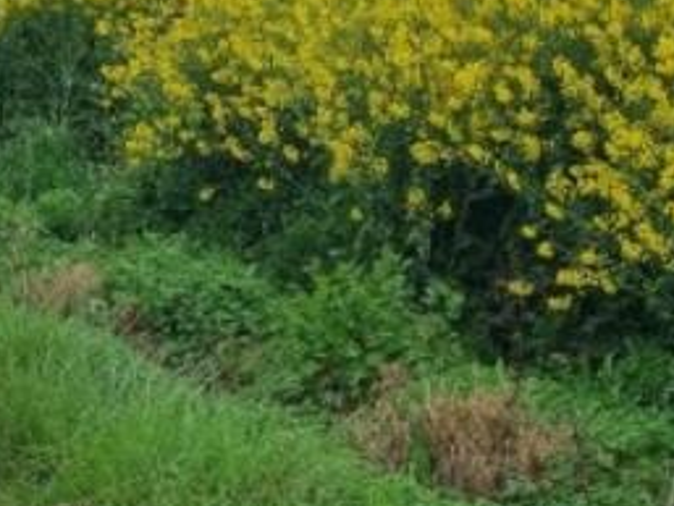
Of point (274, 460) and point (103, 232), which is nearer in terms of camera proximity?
point (274, 460)

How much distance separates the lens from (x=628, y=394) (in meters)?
7.00

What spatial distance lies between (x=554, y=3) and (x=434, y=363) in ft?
5.97

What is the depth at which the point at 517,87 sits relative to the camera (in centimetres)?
827

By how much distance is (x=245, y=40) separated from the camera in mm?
9975

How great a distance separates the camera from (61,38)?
506 inches

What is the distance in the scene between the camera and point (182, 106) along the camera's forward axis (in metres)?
10.2

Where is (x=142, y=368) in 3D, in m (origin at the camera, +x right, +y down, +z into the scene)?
(-0.67, 0.40, 6.90)

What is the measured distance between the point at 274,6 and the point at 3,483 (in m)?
5.13

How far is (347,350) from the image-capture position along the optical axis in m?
7.37

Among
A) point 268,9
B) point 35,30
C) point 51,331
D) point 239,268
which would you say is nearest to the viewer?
point 51,331

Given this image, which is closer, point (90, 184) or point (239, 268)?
point (239, 268)

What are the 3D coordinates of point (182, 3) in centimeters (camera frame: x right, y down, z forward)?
(-98, -158, 1258)

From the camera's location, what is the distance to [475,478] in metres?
6.11

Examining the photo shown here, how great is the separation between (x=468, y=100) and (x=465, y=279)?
743 millimetres

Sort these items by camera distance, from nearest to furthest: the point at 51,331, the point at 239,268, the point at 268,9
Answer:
the point at 51,331 < the point at 239,268 < the point at 268,9

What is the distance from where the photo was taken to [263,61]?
31.9ft

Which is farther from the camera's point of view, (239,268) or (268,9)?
(268,9)

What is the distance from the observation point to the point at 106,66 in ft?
39.7

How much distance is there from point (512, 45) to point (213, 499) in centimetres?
362

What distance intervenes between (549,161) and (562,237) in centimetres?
42

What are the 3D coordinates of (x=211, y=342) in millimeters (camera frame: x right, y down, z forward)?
(-500, 352, 7960)

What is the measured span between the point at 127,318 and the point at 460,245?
1.42m
